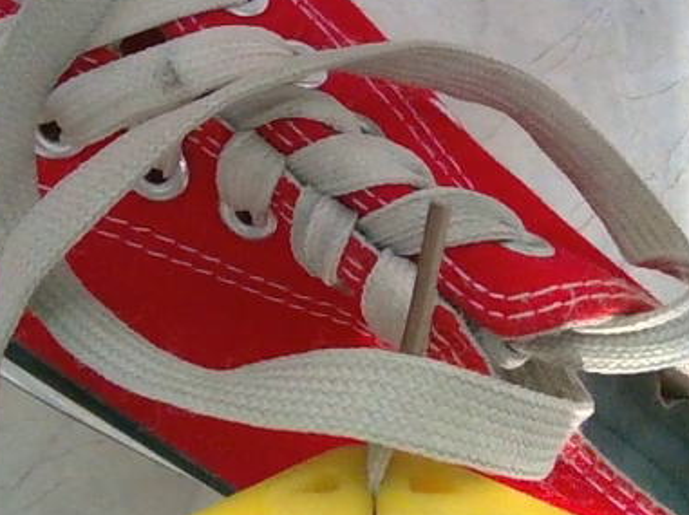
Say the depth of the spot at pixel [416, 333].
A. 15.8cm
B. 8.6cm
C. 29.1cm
B.
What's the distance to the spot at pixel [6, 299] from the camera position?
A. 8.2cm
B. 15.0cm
A.
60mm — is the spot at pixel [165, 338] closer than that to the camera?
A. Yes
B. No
B.
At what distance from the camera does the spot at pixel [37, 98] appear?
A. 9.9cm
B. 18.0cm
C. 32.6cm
A.
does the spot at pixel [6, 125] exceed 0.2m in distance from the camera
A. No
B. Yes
A.
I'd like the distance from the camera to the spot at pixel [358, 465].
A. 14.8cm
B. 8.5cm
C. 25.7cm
B.
